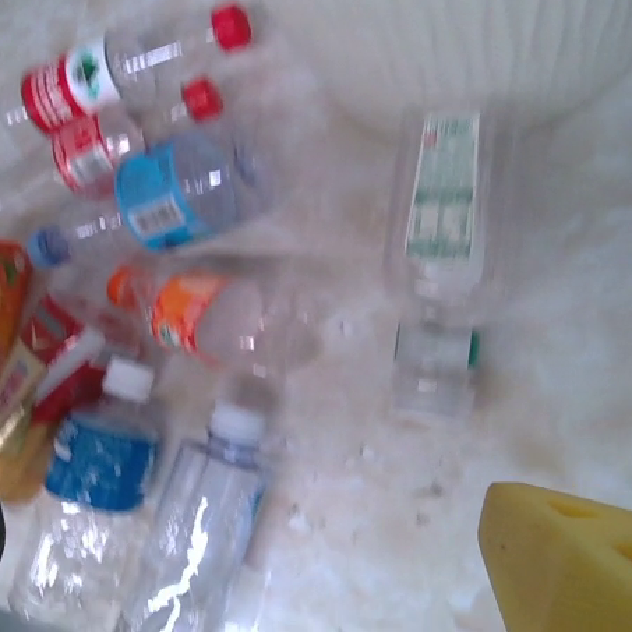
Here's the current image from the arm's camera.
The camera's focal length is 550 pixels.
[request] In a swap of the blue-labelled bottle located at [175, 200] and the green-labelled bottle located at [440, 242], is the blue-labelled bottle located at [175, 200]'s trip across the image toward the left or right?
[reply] right
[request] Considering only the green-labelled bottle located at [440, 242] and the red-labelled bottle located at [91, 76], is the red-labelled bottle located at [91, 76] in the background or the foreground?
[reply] the background
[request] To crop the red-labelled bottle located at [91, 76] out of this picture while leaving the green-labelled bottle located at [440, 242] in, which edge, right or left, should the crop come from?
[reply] left
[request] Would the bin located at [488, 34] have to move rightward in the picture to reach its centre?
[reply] no
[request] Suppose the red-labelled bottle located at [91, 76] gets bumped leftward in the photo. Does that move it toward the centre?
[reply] no
